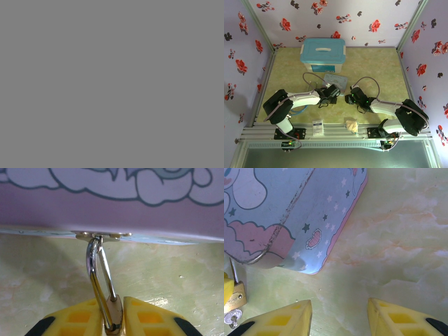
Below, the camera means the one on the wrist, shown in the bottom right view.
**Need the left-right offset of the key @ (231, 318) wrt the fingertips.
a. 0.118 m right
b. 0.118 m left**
b

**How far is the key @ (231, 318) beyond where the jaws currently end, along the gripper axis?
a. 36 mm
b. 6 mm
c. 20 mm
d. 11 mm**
a

